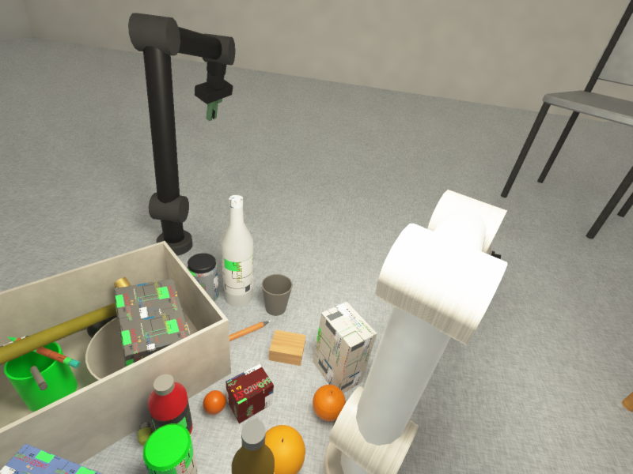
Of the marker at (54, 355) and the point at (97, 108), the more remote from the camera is the point at (97, 108).
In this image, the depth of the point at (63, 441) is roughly 0.534 m.
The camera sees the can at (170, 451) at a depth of 0.503 m.
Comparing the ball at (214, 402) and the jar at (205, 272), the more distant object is the jar.
